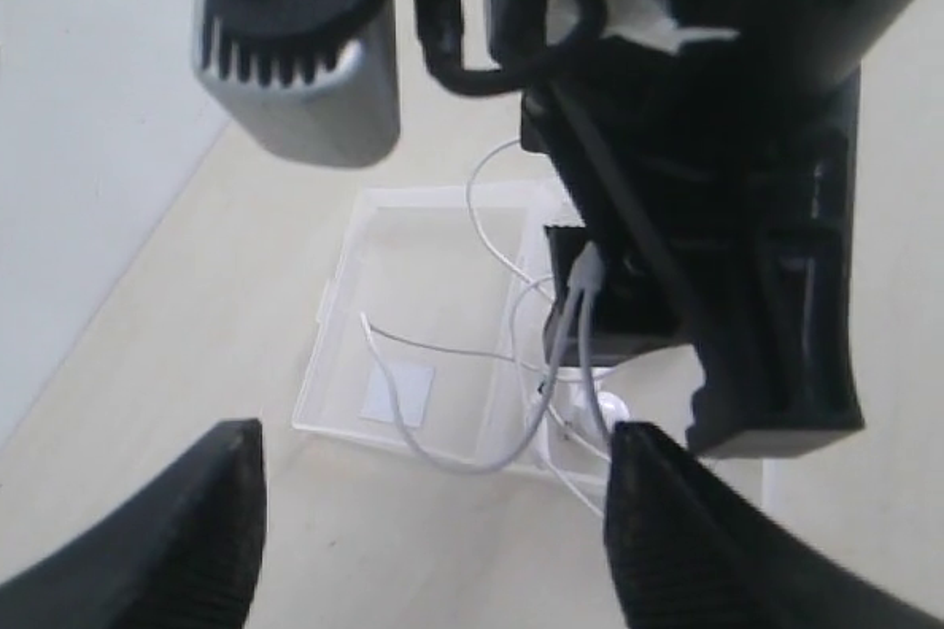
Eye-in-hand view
[request] left or right of the jaws: the case at x=406, y=262
[reply] left
[request] how far forward must the claw go to be level with the case at x=406, y=262
(Unit: m) No need to be exact. Number only.
[reply] 0.22
